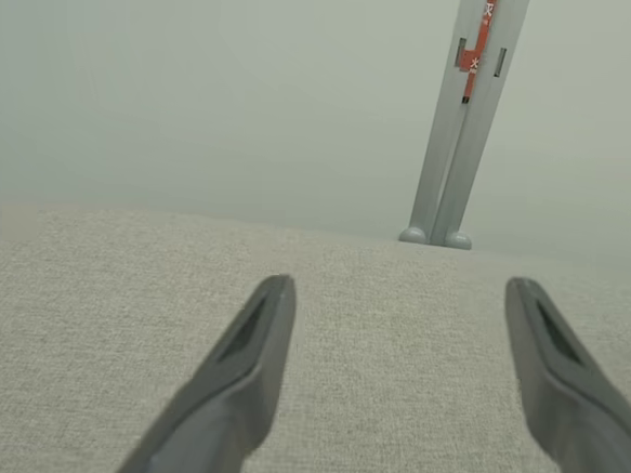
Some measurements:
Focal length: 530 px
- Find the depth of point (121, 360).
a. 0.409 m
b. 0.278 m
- b. 0.278 m
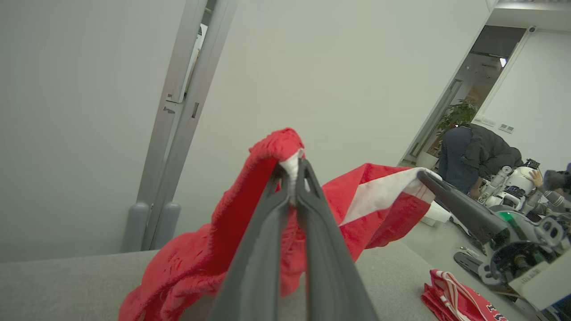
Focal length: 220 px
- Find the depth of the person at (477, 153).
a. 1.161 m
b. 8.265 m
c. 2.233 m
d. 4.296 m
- c. 2.233 m
